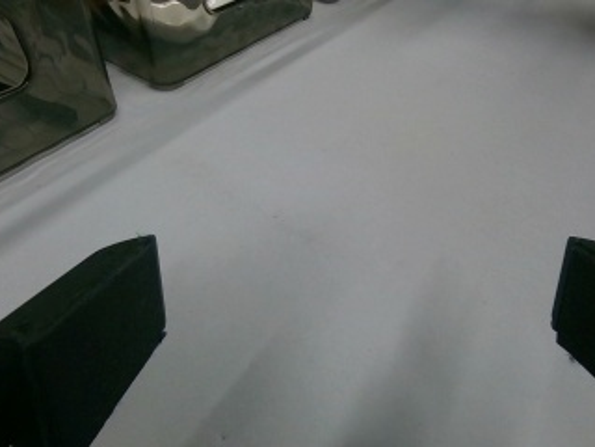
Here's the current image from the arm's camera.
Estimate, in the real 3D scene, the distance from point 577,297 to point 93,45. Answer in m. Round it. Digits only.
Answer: 0.20
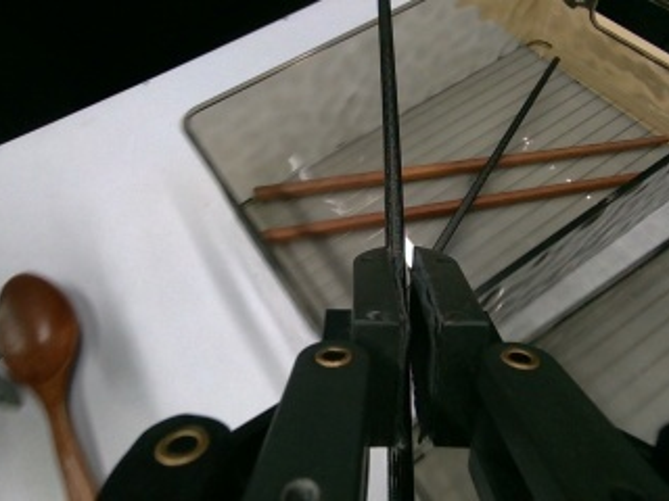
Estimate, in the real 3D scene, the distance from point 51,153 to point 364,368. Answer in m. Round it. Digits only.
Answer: 0.35
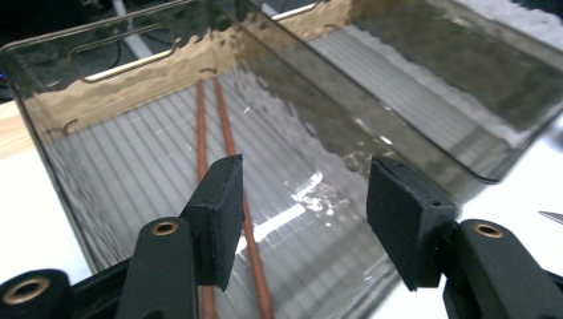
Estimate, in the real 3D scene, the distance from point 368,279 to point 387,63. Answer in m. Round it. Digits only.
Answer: 0.25
